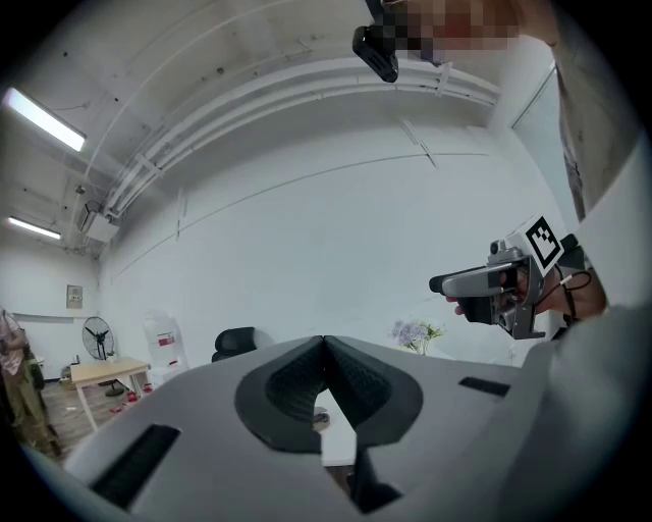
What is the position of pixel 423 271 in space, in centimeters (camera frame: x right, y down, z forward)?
(62.6, 7.0, 88.3)

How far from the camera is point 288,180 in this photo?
3.758 ft

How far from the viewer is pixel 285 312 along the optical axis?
94.3 centimetres

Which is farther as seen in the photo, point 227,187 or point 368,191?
point 227,187

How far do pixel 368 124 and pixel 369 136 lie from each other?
19.7 centimetres

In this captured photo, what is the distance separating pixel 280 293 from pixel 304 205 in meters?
0.642

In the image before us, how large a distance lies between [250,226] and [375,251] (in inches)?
36.84

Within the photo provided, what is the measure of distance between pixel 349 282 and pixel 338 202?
569mm

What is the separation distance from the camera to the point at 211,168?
4.379 feet

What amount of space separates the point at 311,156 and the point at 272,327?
4.533 feet

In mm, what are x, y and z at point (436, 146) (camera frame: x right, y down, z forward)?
(1060, -1092, 1068)

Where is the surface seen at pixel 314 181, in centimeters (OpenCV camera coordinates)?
(-8.4, -61.3, 111.4)

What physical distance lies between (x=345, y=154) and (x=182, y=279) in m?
1.834

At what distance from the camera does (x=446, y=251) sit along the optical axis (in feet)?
2.902

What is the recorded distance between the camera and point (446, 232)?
2.978 ft

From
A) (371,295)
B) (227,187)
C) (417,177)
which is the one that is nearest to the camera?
(371,295)

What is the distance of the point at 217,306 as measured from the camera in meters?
1.016

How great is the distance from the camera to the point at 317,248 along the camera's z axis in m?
1.001

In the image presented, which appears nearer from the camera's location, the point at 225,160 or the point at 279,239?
the point at 279,239

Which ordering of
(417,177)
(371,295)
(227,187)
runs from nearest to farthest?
(371,295) → (417,177) → (227,187)

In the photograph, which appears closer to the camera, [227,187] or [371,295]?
[371,295]

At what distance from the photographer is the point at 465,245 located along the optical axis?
2.853 ft

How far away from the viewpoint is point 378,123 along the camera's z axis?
1190 mm
